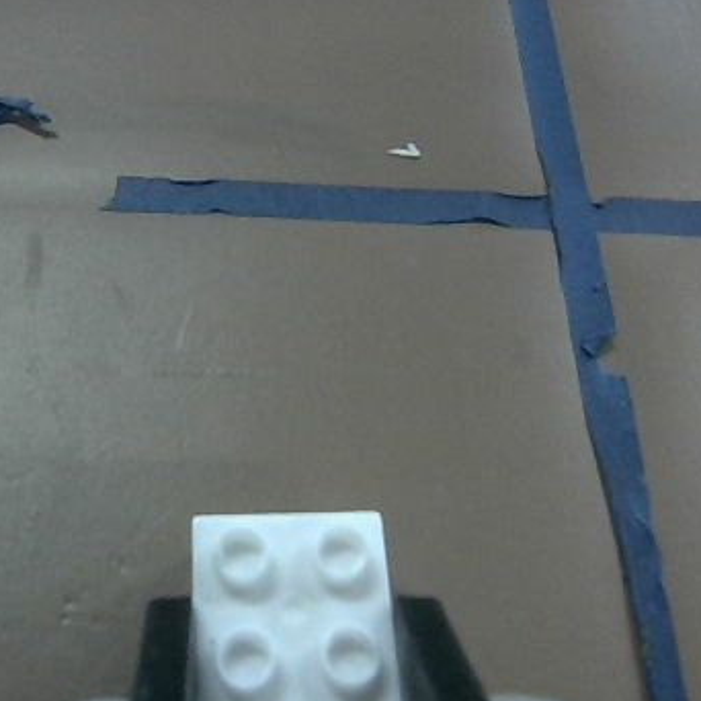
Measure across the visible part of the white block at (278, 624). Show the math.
Actual span: about 3.1 cm
Endpoints: (194, 626), (392, 622)
Span in the image = sqrt((392 - 194)^2 + (626 - 622)^2) = 198 px
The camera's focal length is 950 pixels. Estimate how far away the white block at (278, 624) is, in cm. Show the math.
Depth = focal length * actual span / span in the image = 950 * 3.1 / 198 = 14.9 cm
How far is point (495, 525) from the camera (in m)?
0.181
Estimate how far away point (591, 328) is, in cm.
20.4
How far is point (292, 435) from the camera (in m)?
0.190
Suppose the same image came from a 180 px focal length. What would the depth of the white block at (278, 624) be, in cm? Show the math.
Depth = focal length * actual span / span in the image = 180 * 3.1 / 198 = 2.8 cm
